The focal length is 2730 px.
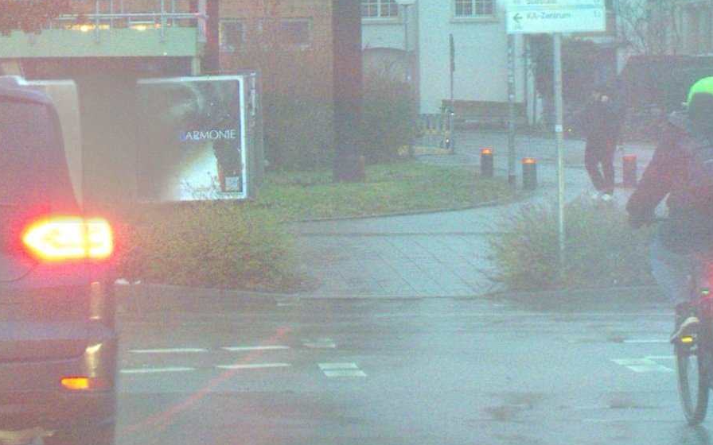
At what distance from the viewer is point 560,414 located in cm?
1232

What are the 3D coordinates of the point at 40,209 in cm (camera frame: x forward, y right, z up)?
(1043, -121, 5)

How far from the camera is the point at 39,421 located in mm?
10423

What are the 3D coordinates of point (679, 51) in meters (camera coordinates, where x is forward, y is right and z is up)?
(12.33, 1.45, 0.77)

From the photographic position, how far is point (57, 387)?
413 inches

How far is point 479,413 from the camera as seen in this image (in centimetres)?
1219

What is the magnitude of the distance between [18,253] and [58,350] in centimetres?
40

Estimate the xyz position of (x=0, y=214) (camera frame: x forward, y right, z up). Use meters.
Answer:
(10.41, -1.36, 0.03)

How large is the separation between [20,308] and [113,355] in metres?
0.40

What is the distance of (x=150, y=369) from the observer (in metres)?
10.6

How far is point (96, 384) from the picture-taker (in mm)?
10508

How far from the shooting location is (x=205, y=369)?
10.5m

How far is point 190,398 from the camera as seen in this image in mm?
10490

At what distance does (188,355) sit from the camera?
34.7 feet
